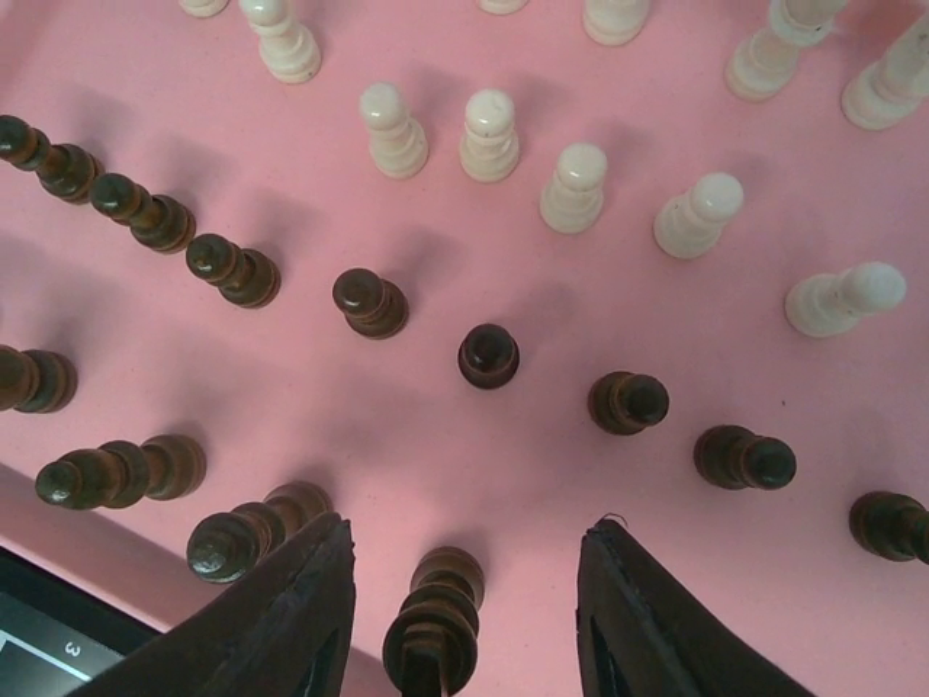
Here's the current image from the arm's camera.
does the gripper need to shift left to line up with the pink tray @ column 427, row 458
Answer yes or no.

Yes.

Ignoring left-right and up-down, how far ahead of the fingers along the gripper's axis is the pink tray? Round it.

About 5 centimeters.

